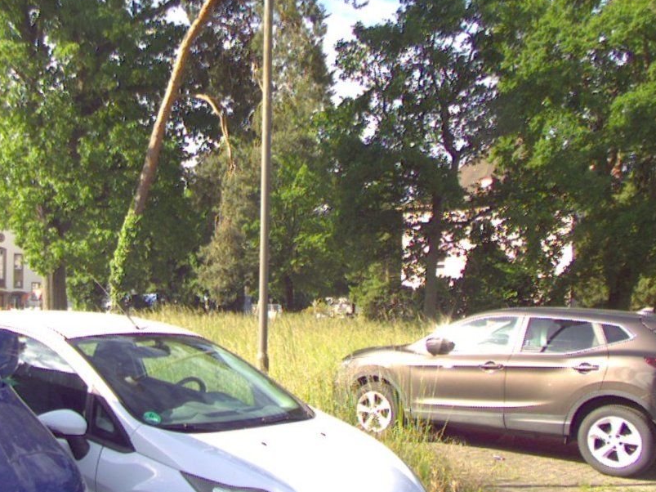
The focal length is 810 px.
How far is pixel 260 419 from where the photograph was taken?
13.3 ft

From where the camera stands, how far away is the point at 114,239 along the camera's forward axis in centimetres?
3735

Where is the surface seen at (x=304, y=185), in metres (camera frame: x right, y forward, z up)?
(-1.91, 59.22, 4.12)

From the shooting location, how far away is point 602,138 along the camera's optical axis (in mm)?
48073

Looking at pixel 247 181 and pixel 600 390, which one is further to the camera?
pixel 247 181

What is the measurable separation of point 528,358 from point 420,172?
31790mm

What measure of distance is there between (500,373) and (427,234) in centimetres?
3843

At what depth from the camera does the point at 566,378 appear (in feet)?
29.3

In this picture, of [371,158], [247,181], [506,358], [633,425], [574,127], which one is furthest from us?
[574,127]

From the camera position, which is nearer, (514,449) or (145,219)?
(514,449)

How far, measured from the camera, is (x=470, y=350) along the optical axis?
9593 mm

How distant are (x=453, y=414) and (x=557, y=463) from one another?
1175 mm

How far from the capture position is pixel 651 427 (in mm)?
8503

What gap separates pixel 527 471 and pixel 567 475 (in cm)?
36

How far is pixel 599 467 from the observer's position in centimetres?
882

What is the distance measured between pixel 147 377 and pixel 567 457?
17.8 feet

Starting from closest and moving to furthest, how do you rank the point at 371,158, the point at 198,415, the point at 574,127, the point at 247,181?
the point at 198,415 < the point at 247,181 < the point at 371,158 < the point at 574,127

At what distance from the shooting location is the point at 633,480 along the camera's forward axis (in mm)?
8330

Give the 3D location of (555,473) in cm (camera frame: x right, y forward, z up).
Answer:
(212, 835, -212)

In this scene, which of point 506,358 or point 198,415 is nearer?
point 198,415

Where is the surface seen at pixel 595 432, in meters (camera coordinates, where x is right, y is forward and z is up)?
(2.53, 8.65, -1.78)

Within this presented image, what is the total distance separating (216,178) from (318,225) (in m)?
30.9

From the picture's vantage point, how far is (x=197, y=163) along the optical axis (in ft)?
105
